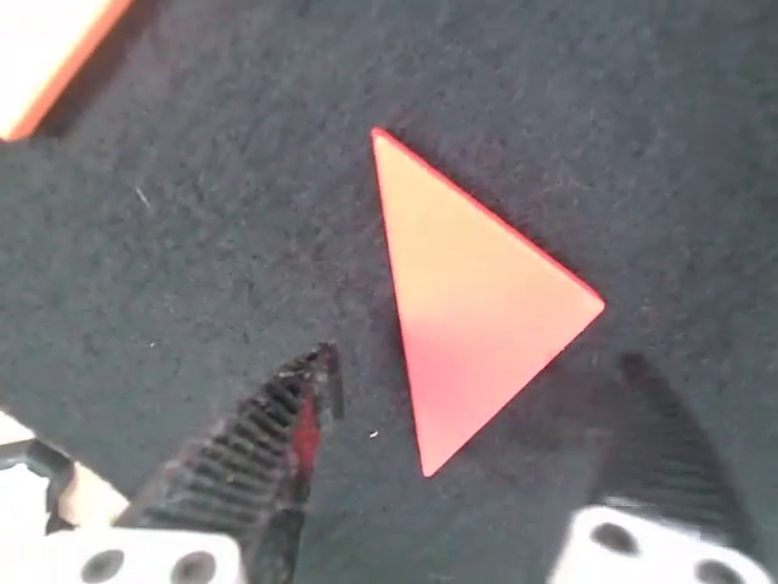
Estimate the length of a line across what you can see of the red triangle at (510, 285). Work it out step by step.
True span ≈ 4.3 cm
Edges: (398, 303), (573, 276)
Apparent span = √((573 - 398)² + (303 - 276)²) = 177 px
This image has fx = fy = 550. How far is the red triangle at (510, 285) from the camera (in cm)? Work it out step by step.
Distance = focal length · true span / apparent span = 550 · 4.3 / 177 = 13.4 cm
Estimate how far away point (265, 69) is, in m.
0.12
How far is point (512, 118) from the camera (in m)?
0.12
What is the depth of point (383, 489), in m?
0.17
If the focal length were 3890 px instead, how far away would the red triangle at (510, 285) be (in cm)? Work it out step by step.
Distance = focal length · true span / apparent span = 3890 · 4.3 / 177 = 94.5 cm
